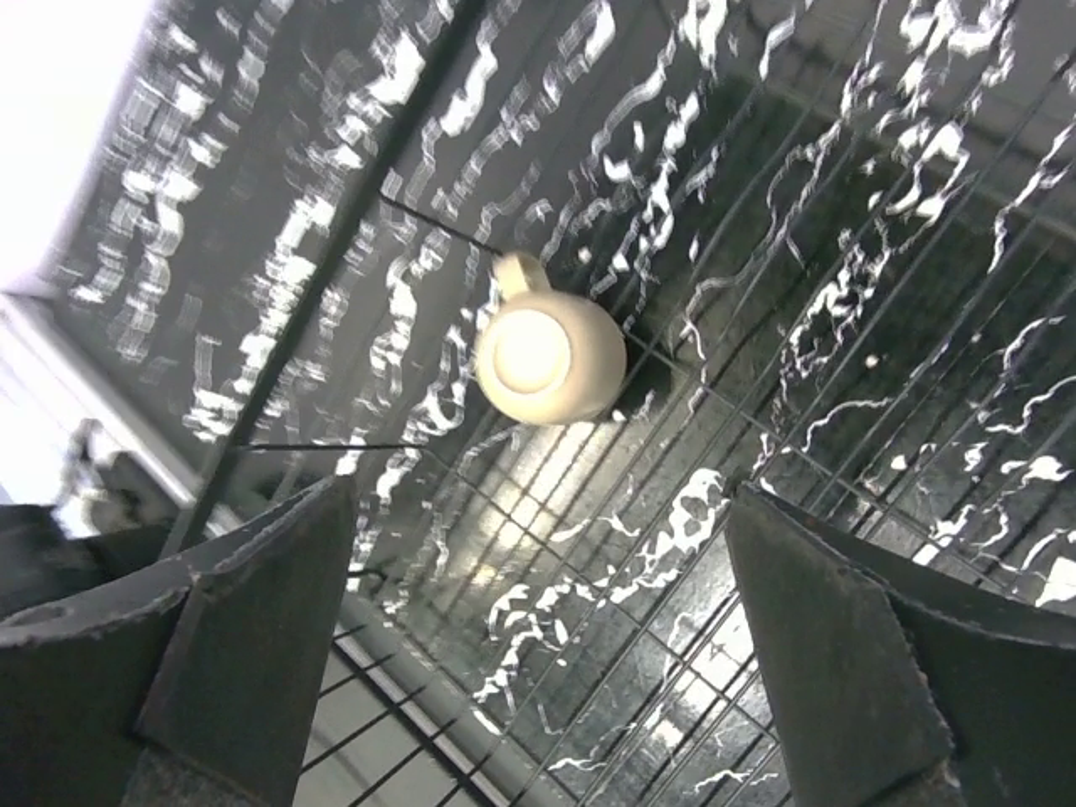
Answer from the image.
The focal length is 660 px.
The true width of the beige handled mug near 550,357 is 0.069 meters.
